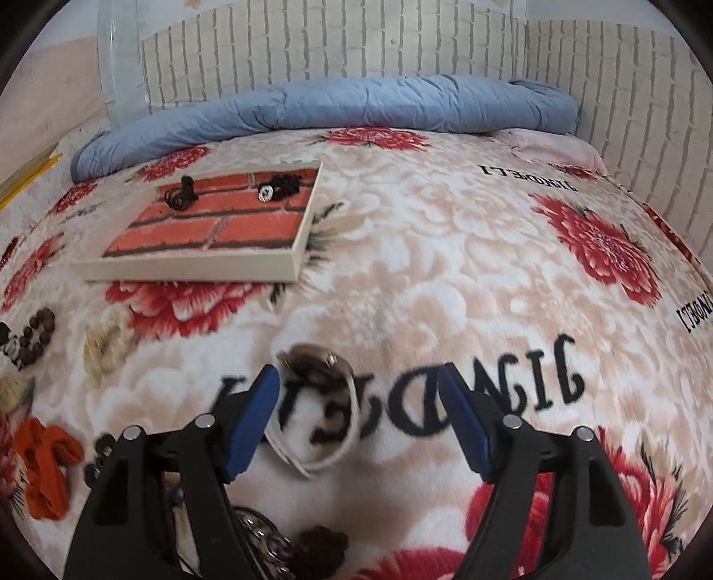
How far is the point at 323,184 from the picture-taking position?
1.298 feet

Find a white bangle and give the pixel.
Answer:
[316, 410]

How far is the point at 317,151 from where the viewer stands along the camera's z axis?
503mm

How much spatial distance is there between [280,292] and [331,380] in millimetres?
104

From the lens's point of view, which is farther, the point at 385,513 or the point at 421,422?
the point at 421,422

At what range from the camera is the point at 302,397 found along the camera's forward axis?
0.165 metres

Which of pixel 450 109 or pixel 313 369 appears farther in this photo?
pixel 450 109

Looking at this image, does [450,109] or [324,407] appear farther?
[450,109]

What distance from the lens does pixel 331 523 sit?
106 millimetres

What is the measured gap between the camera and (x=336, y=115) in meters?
0.668

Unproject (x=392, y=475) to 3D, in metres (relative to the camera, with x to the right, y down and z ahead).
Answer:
(0.019, 0.101, 0.127)

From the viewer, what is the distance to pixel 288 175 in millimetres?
381

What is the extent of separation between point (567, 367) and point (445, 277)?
135mm

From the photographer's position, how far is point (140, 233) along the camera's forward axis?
0.308m

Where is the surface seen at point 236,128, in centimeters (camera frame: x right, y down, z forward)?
(-37.0, -50.2, 67.1)

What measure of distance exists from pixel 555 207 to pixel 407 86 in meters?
0.606

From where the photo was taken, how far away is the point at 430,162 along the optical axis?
0.468 meters

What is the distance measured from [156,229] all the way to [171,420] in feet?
0.973
